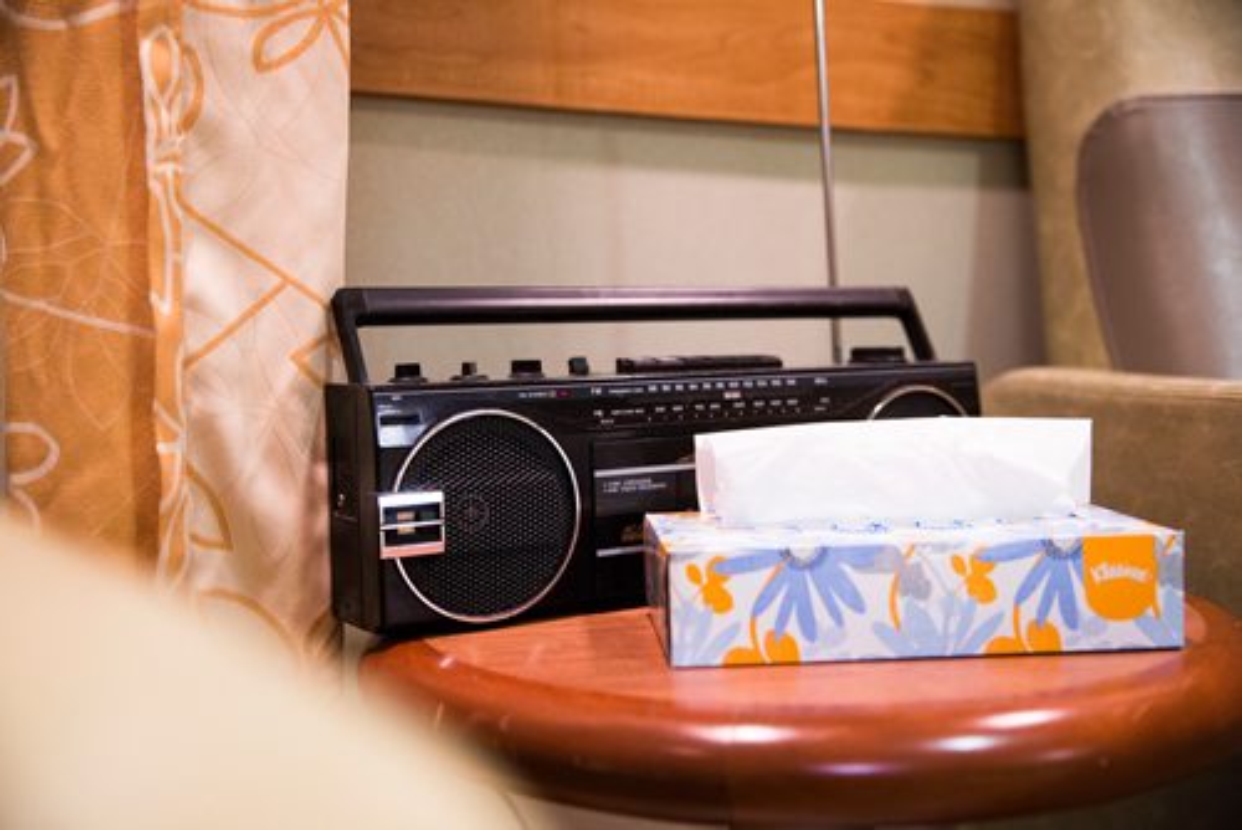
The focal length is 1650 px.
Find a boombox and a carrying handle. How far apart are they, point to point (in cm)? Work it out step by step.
Boombox: at (567, 443), depth ≈ 82.0 cm
Carrying handle: at (612, 311), depth ≈ 90.6 cm
Difference across the image ≈ 7.4 cm
Depth difference = 90.6 - 82.0 = 8.6 cm
Straight-line distance = √(difference across the image² + depth difference²) = √(7.4² + 8.6²) = 11.3 cm
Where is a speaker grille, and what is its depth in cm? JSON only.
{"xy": [493, 515], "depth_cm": 80.2}
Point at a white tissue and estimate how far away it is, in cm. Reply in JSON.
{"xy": [900, 468], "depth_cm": 74.5}
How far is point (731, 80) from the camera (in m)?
1.113
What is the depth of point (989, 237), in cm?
125.2
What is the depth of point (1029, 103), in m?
1.192
